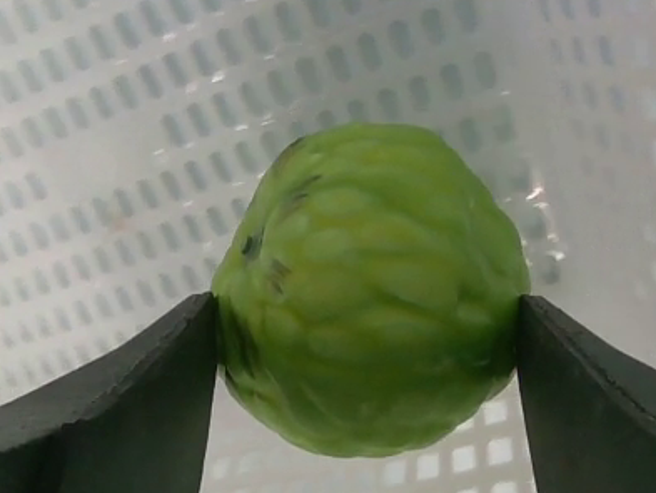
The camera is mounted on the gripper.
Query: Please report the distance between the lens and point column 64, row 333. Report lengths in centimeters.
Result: about 26.1 cm
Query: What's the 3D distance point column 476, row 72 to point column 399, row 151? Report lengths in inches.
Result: about 3.3 in
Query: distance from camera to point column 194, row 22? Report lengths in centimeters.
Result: about 21.5 cm
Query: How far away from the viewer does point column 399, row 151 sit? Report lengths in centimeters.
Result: about 13.4 cm
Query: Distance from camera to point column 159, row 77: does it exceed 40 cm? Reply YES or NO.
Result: NO
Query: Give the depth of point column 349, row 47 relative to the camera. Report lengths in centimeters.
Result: about 20.8 cm
